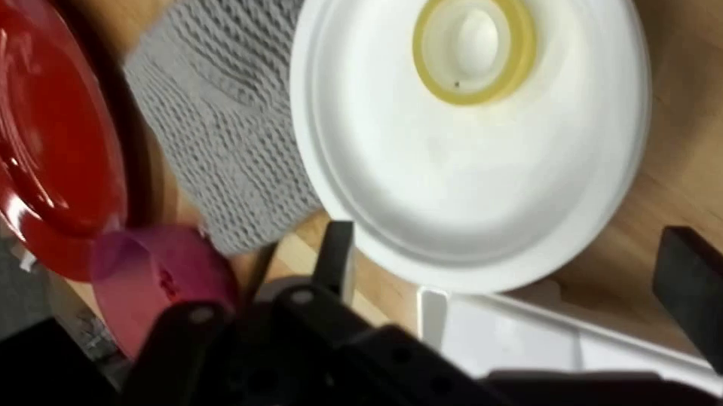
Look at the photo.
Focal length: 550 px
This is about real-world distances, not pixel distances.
Quick check: how far is point 403,124 from point 212,138? Round it. Reply in plain English.
=> About 6 in apart.
Please report the distance between the lens and point 557,157. Round it. Reply in plain English.
=> Estimated at 8 in.
Does point 471,306 appear closer to the camera than point 212,138 in this picture? Yes or no?
=> yes
Depth to point 145,145, please. Round it. Reply in plain English.
=> About 16 in from the camera.
What is the distance between the camera and point 398,115? Round it. Reply in plain English.
=> Its depth is about 9 in.
